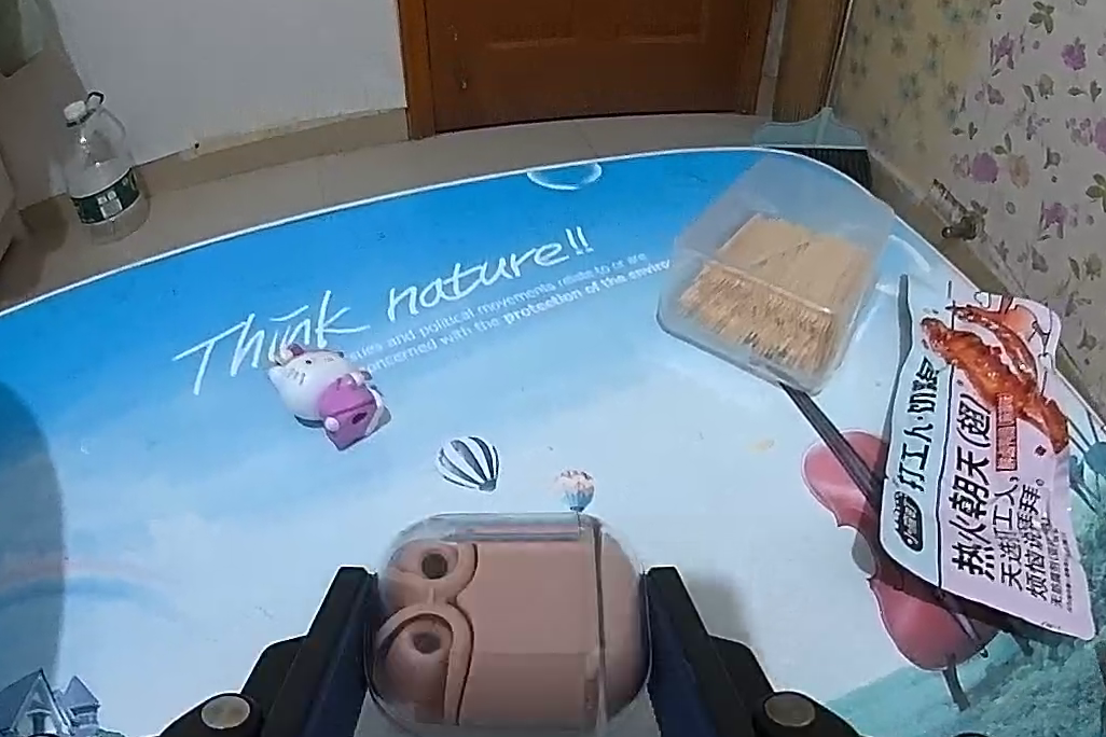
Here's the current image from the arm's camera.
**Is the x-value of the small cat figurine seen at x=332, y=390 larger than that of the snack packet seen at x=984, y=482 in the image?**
no

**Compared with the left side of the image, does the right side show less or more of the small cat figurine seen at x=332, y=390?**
less

